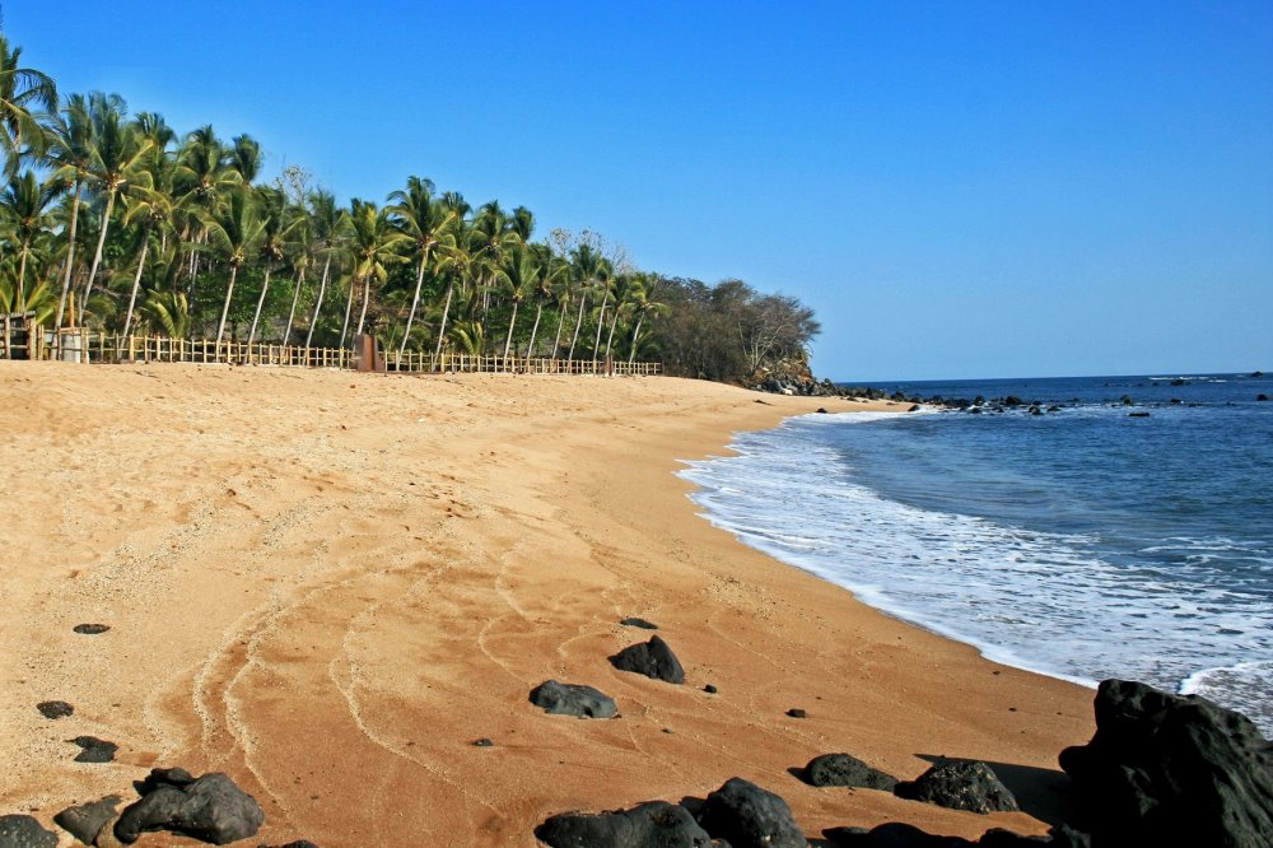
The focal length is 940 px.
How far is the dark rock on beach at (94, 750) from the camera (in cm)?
440.6
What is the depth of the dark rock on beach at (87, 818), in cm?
377.3
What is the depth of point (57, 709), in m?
4.840
